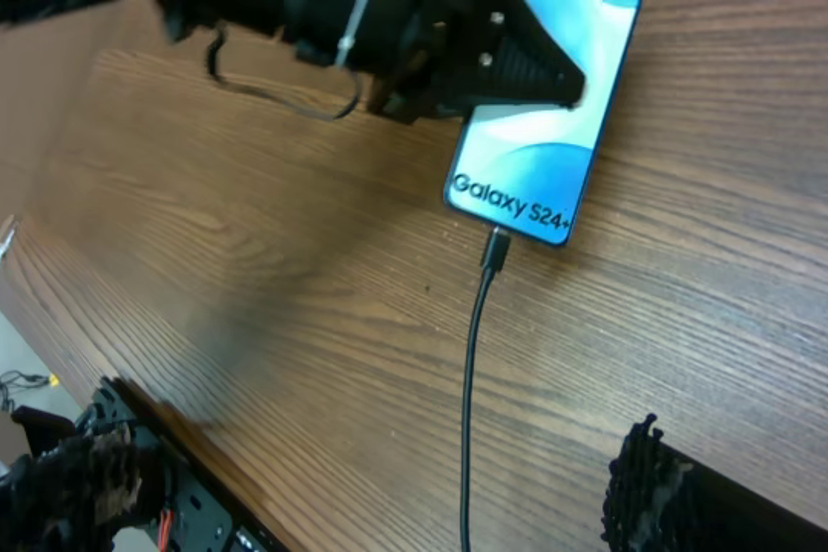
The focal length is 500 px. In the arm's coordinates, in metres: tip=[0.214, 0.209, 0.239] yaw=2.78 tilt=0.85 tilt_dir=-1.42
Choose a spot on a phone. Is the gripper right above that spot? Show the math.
Phone: pixel (526, 147)
Going straight down, the gripper lands at: (576, 430)
Gap right in the picture ≈ 0.005 m (measured in the arm's xy plane; from this camera angle, the point appears left of the landing spot)
Gap up in the picture ≈ 0.141 m
Picture right, in the arm's axes = (cos(yaw), sin(yaw)) = (cos(2.78), sin(2.78)) = (-0.935, 0.354)
Picture up, in the arm's axes = (-sin(yaw), cos(yaw)) = (-0.354, -0.935)
Move = gap right × picture right + gap up × picture up = 0.005 × (-0.935, 0.354) + 0.141 × (-0.354, -0.935) = (-0.055, -0.130) m
Target = tip + move = (0.214, 0.209) + (-0.055, -0.130) = (0.159, 0.079) m
Distance to move = √((-0.055)² + (-0.130)²) = 0.141 m
Lined up (within 0.02 m)? 0.141 ≥ 0.02, so no
